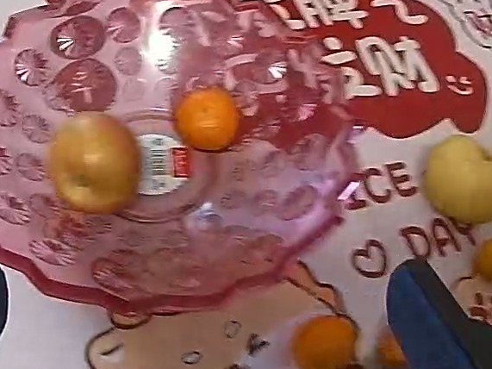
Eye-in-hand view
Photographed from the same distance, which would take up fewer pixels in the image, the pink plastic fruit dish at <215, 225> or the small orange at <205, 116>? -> The small orange.
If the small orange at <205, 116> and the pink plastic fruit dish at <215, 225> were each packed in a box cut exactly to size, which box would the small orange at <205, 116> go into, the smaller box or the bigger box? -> The smaller box.
